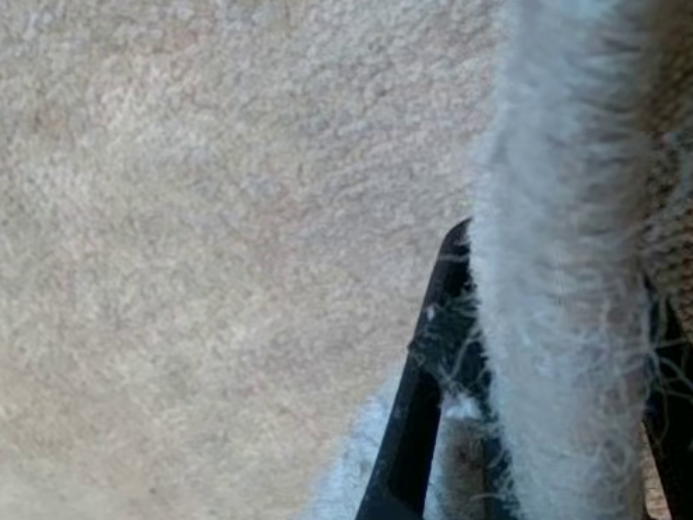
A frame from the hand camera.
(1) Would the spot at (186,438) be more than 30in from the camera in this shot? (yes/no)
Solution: no
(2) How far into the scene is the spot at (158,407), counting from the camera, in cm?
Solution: 35.1cm
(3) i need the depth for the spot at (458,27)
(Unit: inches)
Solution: 8.1in
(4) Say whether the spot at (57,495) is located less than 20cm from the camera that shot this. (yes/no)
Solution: no
